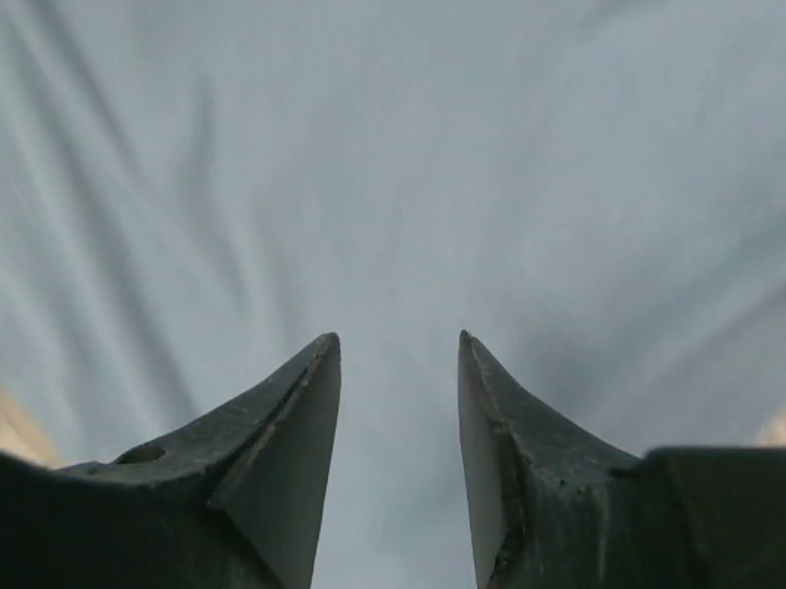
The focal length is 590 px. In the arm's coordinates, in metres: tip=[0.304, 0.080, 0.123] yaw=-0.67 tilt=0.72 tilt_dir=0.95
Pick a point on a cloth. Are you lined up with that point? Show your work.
Cloth: at (224, 142)
Going straight down, the gripper lands at: (419, 278)
Error right in the picture: about -0.085 m
Error up in the picture: about 0.060 m
Picture right, in the arm's axes = (cos(yaw), sin(yaw)) = (cos(-0.67), sin(-0.67)) = (0.784, -0.621)
Picture up, in the arm's axes = (-sin(yaw), cos(yaw)) = (0.621, 0.784)
Move = error right * picture right + error up * picture up = -0.085 * (0.784, -0.621) + 0.060 * (0.621, 0.784) = (-0.029, 0.100) m
Goal = tip + move = (0.304, 0.080) + (-0.029, 0.100) = (0.275, 0.180) m
Length of the move = sqrt((-0.029)^2 + 0.100^2) = 0.104 m
Lined up (within 0.02 m)? 0.104 >= 0.02, so no
